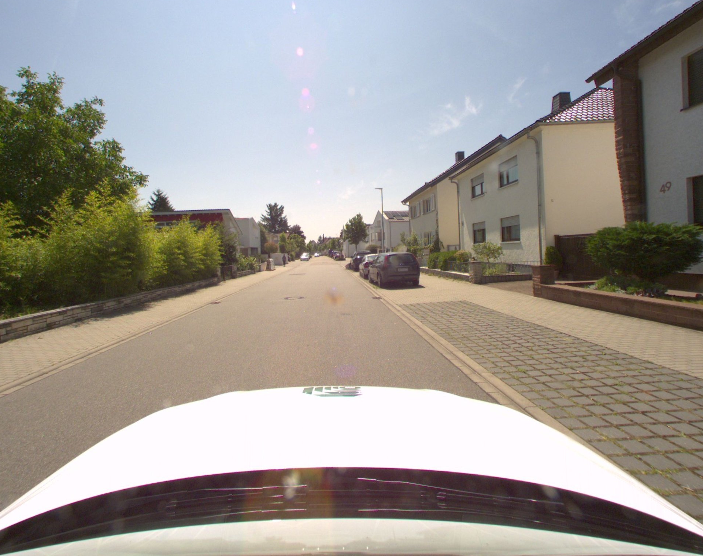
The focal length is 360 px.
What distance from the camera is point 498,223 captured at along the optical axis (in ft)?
63.3

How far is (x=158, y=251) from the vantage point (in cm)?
1378

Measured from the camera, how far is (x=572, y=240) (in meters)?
14.2

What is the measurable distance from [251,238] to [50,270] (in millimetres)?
41628

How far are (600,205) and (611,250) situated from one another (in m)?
8.33

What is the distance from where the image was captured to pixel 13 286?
30.1 feet

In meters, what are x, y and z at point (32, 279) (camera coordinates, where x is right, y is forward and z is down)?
(-8.89, 9.30, 0.04)

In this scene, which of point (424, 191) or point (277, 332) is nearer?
point (277, 332)

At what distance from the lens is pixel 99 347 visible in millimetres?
6347

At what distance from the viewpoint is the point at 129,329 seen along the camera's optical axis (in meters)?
7.98

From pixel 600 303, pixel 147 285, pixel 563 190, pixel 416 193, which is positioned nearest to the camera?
pixel 600 303

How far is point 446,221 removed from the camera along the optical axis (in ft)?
94.7

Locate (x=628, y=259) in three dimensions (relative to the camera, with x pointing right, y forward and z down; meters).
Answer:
(6.00, 8.19, -0.43)

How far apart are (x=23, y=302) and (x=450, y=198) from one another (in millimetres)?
26787

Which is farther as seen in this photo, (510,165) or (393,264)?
(510,165)

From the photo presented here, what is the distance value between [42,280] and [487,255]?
17.4 meters

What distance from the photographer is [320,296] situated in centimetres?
1346

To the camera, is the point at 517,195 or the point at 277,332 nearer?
the point at 277,332

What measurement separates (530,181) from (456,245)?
13117 mm

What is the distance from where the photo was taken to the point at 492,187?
64.9ft

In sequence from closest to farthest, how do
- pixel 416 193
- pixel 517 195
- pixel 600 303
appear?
pixel 600 303 → pixel 517 195 → pixel 416 193

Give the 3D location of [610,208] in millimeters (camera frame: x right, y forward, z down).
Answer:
(10581, 15227, -2854)

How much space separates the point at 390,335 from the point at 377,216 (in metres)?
73.3
